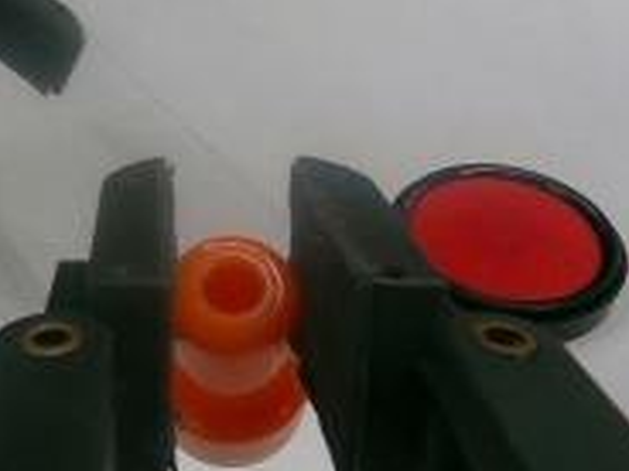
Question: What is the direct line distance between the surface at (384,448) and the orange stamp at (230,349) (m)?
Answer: 0.021 m

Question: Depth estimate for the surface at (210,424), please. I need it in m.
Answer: 0.099 m

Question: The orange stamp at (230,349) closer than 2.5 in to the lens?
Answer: No

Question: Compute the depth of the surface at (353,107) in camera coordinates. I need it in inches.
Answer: 12.5 in

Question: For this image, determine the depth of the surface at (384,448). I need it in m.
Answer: 0.082 m

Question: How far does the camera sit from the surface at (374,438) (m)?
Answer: 0.082 m

